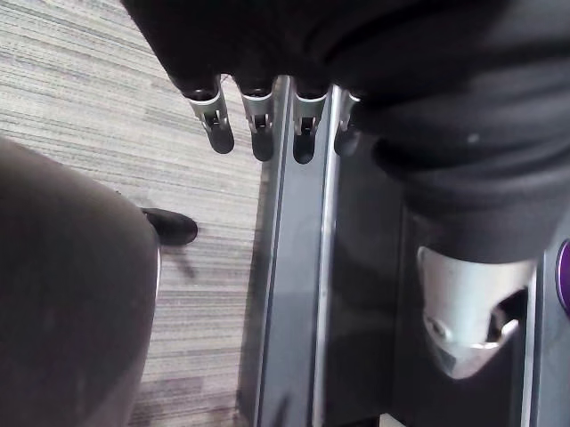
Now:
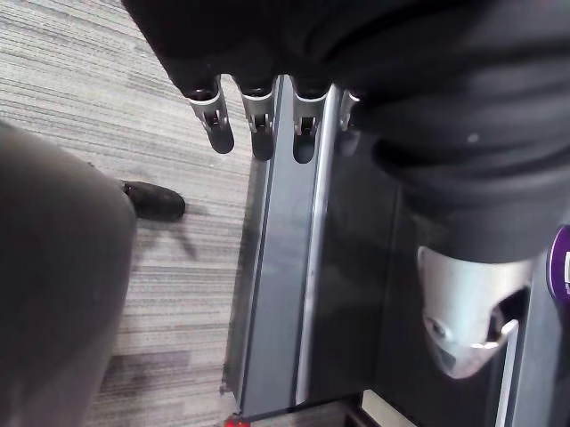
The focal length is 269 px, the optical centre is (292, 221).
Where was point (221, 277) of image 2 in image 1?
[232, 299]
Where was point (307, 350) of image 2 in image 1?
[322, 372]
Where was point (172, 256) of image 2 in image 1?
[184, 280]
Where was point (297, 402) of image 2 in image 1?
out of view
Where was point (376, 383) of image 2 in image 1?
[392, 407]
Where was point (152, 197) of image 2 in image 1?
[166, 222]
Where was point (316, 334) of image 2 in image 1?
[330, 356]
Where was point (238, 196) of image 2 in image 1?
[248, 218]
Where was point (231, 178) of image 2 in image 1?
[241, 202]
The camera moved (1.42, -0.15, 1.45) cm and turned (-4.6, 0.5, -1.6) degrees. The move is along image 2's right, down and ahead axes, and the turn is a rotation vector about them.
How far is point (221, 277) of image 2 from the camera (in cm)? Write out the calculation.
Match in image 1: (232, 299)
Lens distortion: small
With the camera's turn undone = (232, 299) rotated by (4.6, -0.5, 1.6) degrees = (229, 275)
Shift in x = 229 − 221 = 8 px, too small to triangulate
Depth ≈ 58.4 cm
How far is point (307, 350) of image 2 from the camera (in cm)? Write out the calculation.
Match in image 1: (322, 372)
Lens distortion: small
With the camera's turn undone = (322, 372) rotated by (4.6, -0.5, 1.6) degrees = (315, 345)
Shift in x = 315 − 307 = 8 px, too small to triangulate
Depth ≈ 51.1 cm
